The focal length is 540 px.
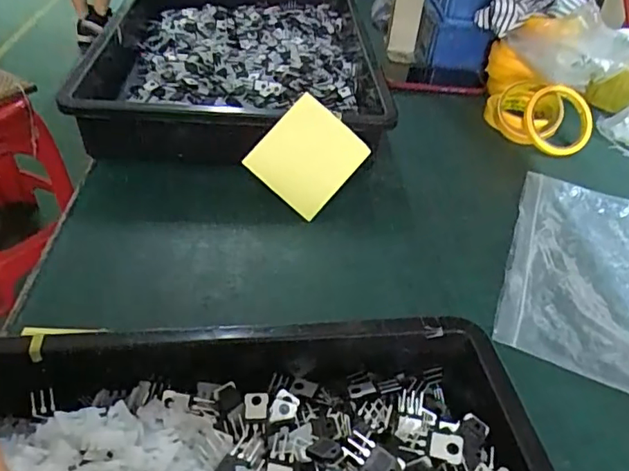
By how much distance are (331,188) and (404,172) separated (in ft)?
0.36

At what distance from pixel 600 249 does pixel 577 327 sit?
144 mm

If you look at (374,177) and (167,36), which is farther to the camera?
(167,36)

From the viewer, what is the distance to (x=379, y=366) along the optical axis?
378 millimetres

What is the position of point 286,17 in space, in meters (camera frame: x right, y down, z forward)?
(-0.051, -0.390, 0.973)

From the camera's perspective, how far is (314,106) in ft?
1.92

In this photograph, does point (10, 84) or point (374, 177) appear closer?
point (374, 177)

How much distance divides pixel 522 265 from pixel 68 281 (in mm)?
424

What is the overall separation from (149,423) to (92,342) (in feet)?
0.21

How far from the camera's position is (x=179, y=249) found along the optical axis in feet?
1.70

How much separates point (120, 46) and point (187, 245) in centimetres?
40.9

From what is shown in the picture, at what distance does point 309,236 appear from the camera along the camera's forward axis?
55.7cm

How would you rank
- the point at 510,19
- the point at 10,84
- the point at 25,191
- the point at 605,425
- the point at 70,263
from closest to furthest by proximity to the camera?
1. the point at 605,425
2. the point at 70,263
3. the point at 510,19
4. the point at 10,84
5. the point at 25,191

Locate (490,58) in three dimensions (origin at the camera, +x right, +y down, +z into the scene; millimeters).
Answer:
(287, -289, 887)

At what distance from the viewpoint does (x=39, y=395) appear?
13.43 inches

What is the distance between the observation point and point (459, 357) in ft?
1.22

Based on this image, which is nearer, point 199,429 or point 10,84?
point 199,429

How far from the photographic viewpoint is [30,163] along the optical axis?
4.845 feet

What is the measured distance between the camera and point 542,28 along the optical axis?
0.80 meters

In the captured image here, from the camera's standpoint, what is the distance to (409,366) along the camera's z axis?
14.85 inches

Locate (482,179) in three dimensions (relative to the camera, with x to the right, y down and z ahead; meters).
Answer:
(0.219, -0.073, 0.705)

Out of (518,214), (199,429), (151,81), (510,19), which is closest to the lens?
(199,429)

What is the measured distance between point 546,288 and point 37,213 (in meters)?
1.56
